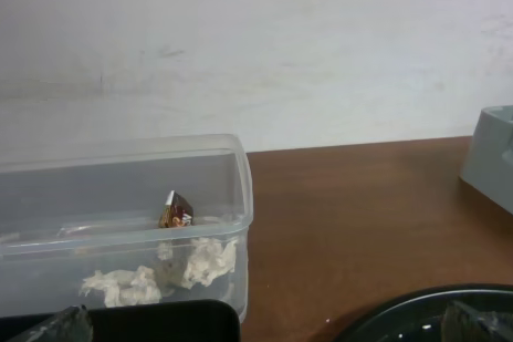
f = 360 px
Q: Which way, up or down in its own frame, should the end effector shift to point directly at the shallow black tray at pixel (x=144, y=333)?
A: down
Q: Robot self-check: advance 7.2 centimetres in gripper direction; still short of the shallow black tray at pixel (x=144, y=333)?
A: yep
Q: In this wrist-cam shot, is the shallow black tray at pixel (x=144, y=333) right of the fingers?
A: nope
